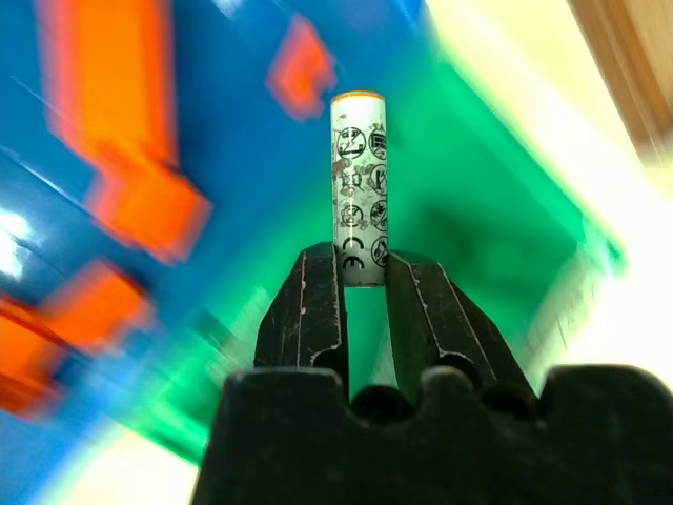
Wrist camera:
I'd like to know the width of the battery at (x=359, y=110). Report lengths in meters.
0.014m
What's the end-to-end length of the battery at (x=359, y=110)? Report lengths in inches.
1.9in
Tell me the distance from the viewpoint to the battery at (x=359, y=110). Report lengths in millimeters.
104mm
